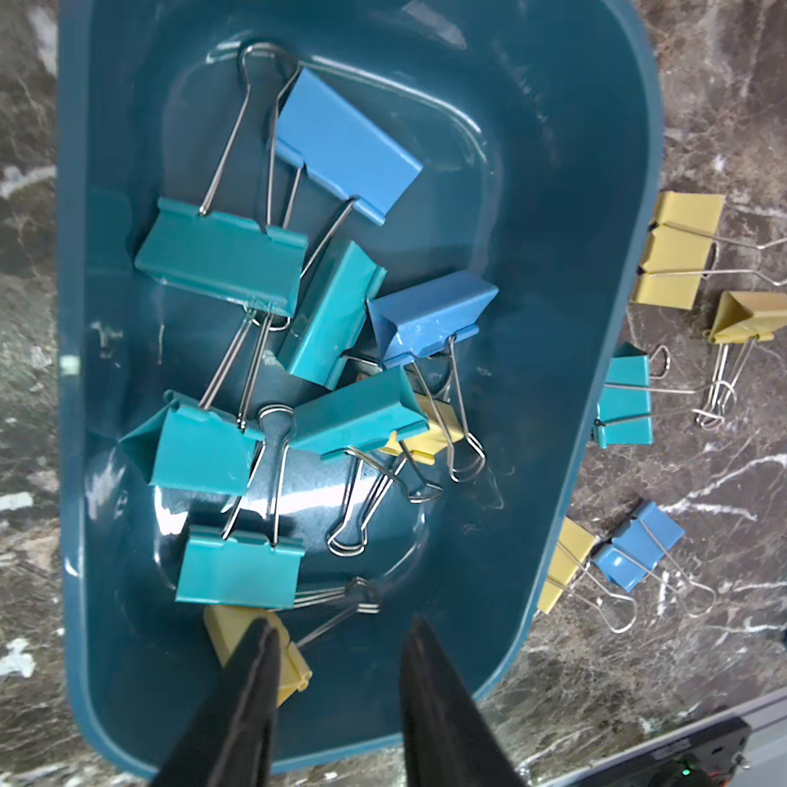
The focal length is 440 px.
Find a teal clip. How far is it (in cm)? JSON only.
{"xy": [356, 416], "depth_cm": 16.7}
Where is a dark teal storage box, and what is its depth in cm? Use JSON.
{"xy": [513, 91], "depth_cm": 15.2}
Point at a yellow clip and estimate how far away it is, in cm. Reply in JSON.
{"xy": [229, 621], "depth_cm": 17.7}
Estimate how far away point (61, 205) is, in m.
0.091
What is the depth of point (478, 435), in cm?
19.8
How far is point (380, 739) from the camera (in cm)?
16.8
